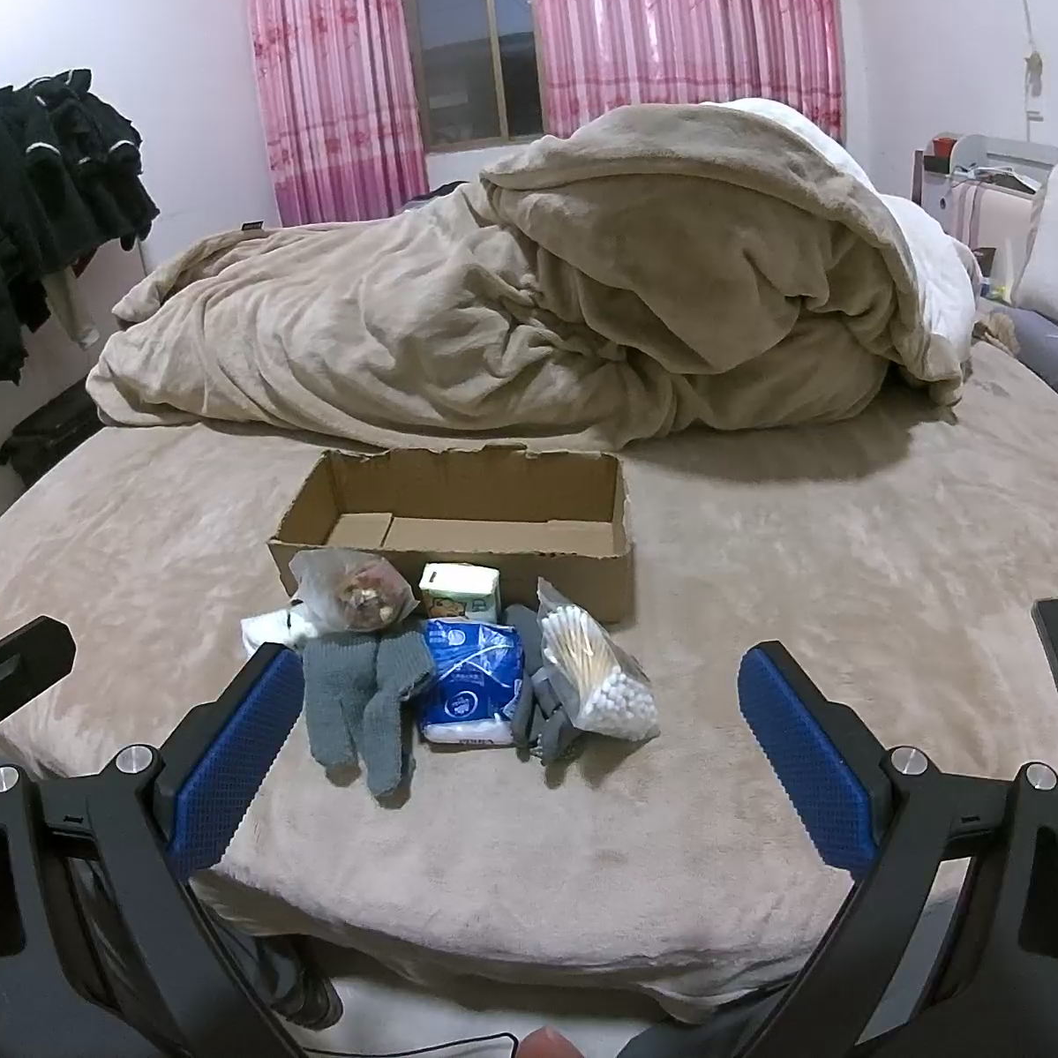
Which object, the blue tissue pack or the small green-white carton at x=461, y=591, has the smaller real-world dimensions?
The small green-white carton.
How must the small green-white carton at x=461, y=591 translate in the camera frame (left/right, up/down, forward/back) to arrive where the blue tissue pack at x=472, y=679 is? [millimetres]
Right 8 millimetres / down 50 millimetres / back 22 millimetres.
